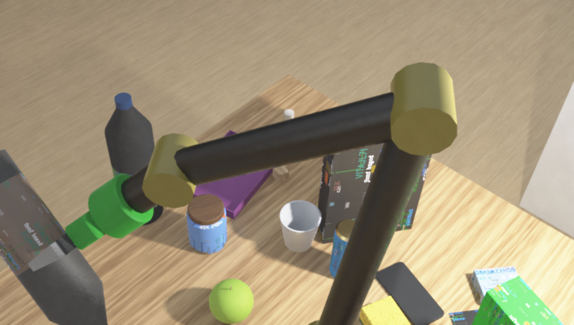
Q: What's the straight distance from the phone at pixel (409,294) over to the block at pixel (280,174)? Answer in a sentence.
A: In the real scene, the phone at pixel (409,294) and the block at pixel (280,174) are separated by 1.3 feet, point to point.
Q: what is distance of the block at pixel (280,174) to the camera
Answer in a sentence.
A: The camera sees the block at pixel (280,174) at a depth of 4.9 feet.
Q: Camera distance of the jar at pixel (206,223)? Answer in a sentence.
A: Looking through the camera, the jar at pixel (206,223) is about 4.2 feet away.
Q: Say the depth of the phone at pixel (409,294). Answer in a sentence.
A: Relative to the camera, the phone at pixel (409,294) sits at a depth of 4.3 feet.
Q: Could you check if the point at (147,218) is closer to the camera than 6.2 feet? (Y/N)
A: Y.
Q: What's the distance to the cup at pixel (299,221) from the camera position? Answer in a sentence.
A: The camera is separated from the cup at pixel (299,221) by 4.6 feet.
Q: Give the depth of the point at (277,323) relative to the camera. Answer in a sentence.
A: The distance between the camera and the point at (277,323) comes out to 4.1 feet.
